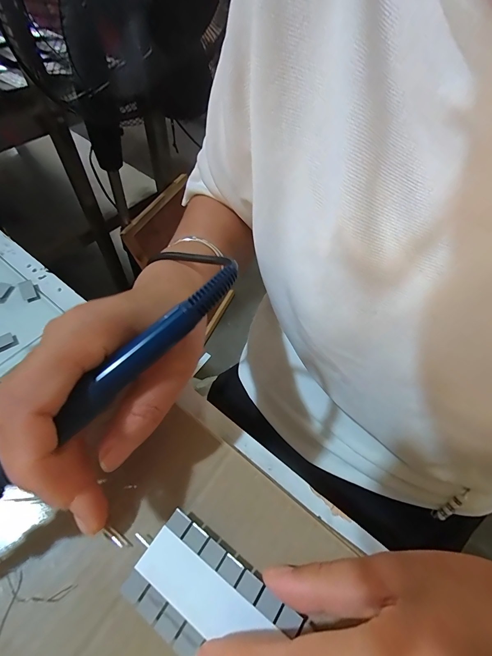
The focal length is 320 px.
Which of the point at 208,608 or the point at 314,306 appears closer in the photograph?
the point at 208,608

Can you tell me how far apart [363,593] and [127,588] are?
103mm

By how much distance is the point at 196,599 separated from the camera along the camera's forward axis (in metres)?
0.14

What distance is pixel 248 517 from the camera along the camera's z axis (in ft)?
0.54

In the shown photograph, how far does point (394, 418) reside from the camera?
232mm

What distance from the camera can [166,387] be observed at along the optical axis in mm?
146

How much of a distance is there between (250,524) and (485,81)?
0.744 feet

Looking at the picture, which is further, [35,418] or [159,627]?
[159,627]

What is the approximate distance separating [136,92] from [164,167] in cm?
29.8

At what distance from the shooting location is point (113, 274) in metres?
0.94

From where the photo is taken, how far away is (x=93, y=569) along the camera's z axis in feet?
0.49

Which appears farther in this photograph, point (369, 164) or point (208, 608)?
point (369, 164)

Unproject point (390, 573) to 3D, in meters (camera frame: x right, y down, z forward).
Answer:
(0.058, 0.099, 0.127)

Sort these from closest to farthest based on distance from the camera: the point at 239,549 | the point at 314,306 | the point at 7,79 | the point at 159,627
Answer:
the point at 159,627
the point at 239,549
the point at 314,306
the point at 7,79

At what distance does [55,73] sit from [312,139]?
0.76 m

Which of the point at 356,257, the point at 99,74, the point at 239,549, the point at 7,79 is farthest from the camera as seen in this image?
the point at 7,79

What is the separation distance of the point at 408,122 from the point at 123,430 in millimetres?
195

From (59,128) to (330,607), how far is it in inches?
32.29

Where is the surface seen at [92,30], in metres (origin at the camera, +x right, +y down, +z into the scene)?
(-0.191, -0.368, 0.391)

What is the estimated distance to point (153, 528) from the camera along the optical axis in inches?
6.35

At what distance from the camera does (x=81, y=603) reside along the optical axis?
144 mm

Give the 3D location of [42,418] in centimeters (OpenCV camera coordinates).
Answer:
(-7.2, 3.2, 11.1)

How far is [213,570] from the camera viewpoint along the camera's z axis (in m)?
0.15
